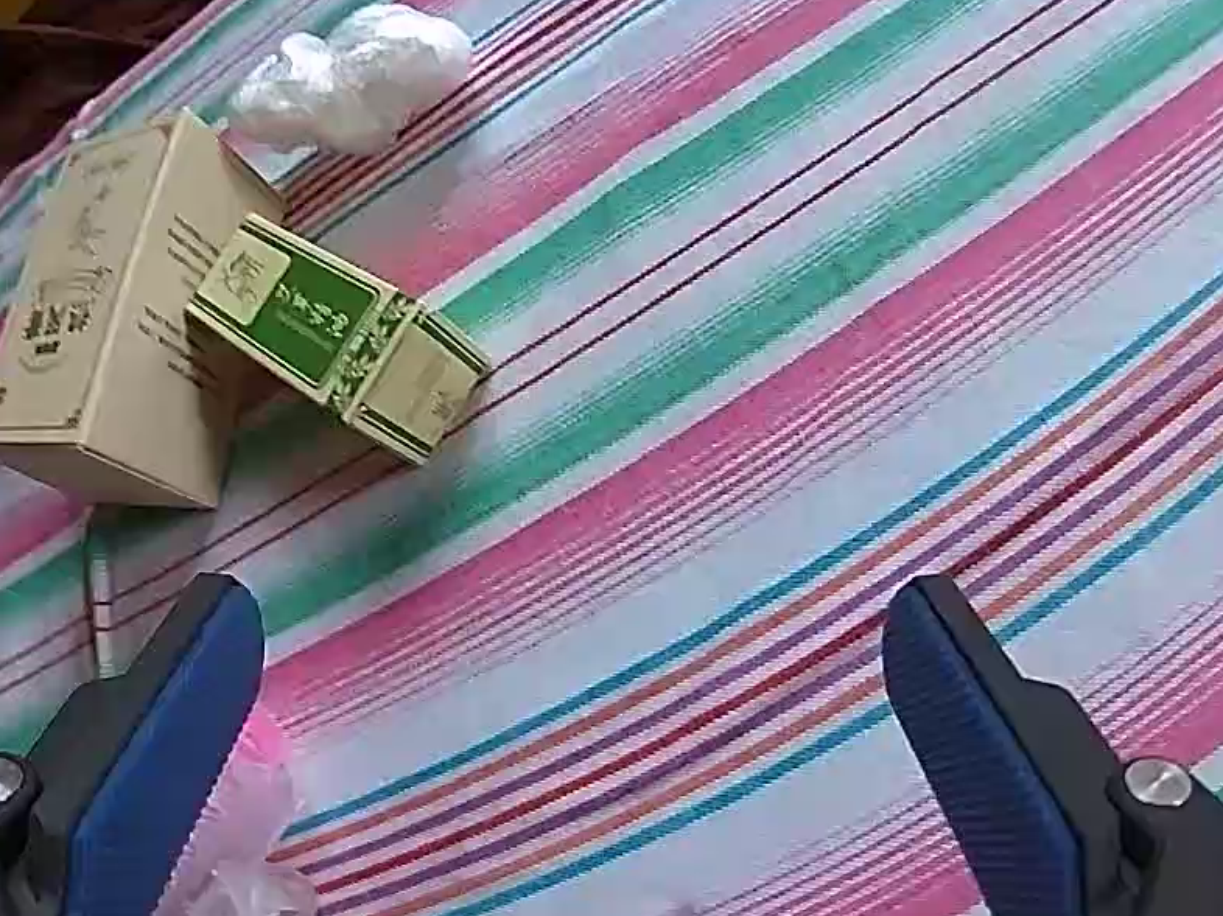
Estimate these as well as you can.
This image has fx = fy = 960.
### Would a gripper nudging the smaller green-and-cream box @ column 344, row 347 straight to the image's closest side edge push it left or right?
left

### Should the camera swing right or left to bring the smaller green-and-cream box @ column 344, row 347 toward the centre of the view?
left

